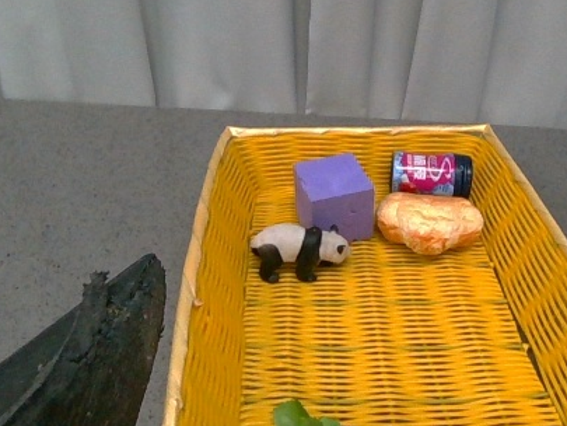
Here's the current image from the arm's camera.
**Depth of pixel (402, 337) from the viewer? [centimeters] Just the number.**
42.8

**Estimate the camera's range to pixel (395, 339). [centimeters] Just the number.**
42.6

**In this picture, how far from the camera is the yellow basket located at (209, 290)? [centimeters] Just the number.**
40.5

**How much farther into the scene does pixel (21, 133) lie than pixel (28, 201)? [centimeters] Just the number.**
10.7

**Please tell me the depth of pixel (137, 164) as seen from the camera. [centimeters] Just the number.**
63.6

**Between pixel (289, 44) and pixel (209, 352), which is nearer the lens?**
pixel (209, 352)

